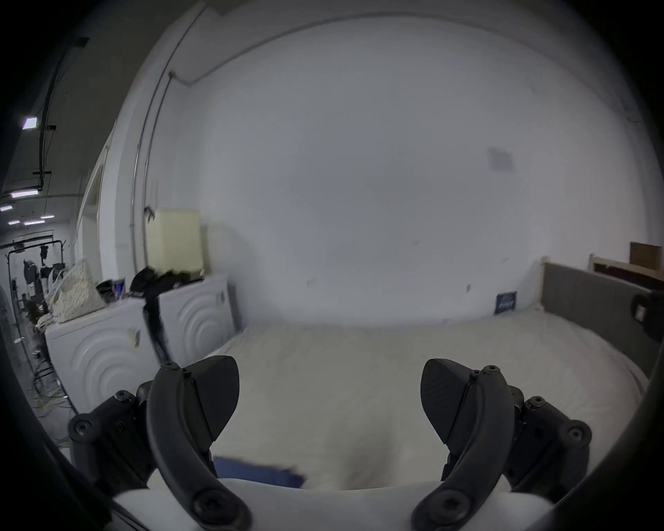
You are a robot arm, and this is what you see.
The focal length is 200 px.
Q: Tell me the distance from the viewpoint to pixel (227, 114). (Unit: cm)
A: It's 127.4 centimeters away.
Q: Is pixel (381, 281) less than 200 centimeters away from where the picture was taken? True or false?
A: True
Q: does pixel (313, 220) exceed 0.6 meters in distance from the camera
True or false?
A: True
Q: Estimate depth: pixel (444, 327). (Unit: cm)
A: 96.4 centimeters, roughly.
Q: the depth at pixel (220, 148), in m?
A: Roughly 1.331 meters.
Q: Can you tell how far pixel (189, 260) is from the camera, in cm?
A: It's about 116.5 centimeters away.
